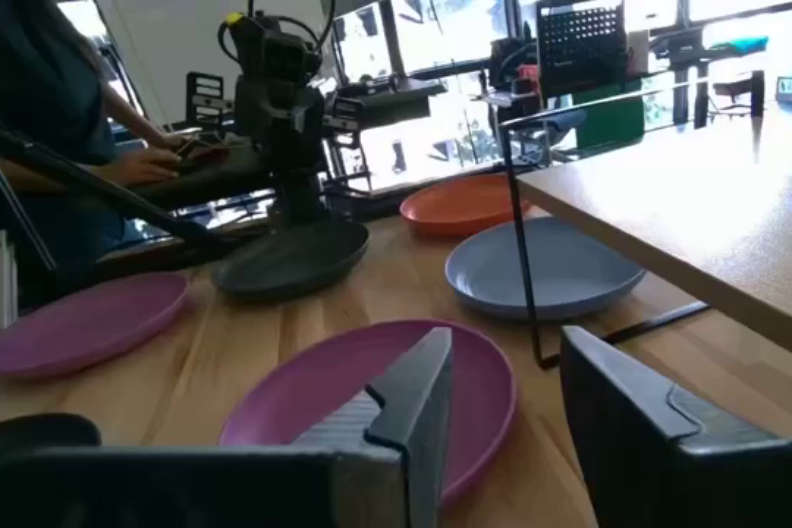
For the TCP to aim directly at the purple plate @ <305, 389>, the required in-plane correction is 5.3 in left and 6.4 in down.
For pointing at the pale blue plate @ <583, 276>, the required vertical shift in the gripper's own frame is down.
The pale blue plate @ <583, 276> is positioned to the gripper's right.
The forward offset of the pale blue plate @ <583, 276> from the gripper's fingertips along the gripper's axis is 13.5 in.
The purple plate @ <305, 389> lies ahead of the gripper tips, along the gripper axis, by 8.4 in.
